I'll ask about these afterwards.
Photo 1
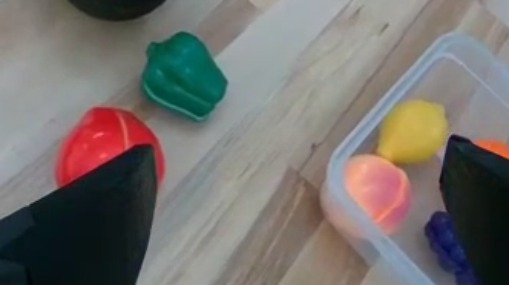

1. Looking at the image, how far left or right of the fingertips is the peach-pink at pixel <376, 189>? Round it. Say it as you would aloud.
seven centimetres to the right
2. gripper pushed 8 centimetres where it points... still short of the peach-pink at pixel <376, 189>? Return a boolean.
true
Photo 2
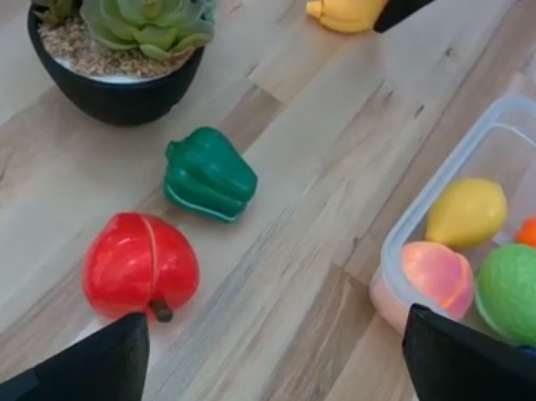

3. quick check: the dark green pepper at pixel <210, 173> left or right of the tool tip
left
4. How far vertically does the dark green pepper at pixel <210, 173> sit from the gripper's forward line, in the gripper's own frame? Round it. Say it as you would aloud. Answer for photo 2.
one centimetre up
